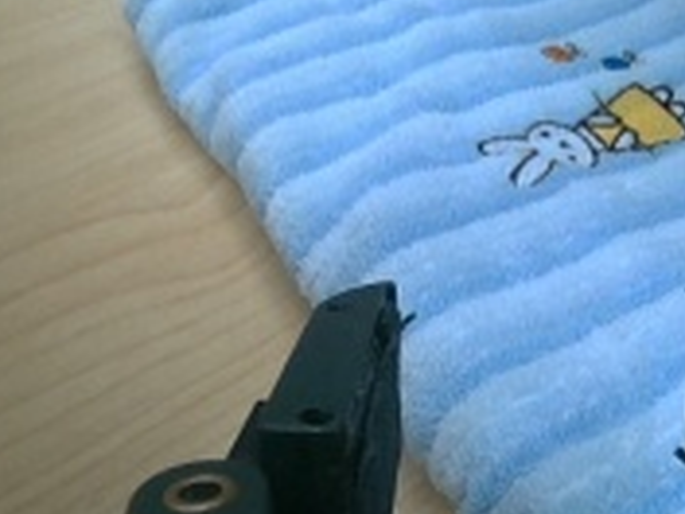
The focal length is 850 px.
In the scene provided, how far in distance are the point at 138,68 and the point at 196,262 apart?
8.2cm

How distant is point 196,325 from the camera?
0.199 m

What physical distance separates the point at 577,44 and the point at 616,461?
0.430ft

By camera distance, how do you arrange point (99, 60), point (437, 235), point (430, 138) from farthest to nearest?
point (99, 60)
point (430, 138)
point (437, 235)

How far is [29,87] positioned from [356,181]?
11.8cm

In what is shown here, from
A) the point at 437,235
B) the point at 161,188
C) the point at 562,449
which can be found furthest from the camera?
the point at 161,188

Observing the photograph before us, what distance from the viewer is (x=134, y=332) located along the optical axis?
0.199 m

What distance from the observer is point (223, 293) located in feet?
0.670

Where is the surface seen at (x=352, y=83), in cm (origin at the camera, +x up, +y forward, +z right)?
(4.5, 22.3, 0.3)

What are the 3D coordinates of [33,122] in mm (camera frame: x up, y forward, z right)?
(37, 251, -85)

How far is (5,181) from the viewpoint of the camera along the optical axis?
0.773ft

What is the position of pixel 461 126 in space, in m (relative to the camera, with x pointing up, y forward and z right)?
(0.032, 0.209, 0.030)

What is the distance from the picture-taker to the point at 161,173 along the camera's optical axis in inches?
9.19

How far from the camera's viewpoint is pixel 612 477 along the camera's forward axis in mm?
148

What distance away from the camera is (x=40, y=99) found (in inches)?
10.13

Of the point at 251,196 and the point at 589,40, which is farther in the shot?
the point at 589,40

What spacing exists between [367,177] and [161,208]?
0.195 ft

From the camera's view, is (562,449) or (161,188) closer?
(562,449)

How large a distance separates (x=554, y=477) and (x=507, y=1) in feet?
0.506

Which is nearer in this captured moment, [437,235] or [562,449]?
[562,449]

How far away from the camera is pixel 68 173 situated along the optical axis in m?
0.236

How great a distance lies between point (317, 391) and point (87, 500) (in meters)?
0.111

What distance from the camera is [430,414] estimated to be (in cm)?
16.0
